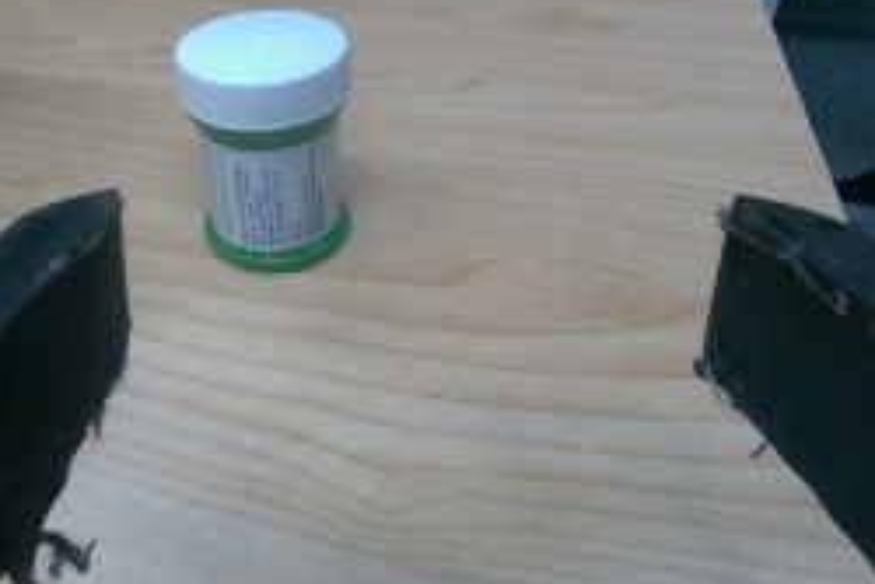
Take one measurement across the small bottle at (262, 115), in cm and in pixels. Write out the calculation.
True span ≈ 6.3 cm
Endpoints: (262, 12), (262, 271)
Span in pixels = 271 - 12 = 259 px
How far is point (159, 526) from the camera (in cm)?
13.7
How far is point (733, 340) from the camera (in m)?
0.091
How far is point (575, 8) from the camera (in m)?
0.317
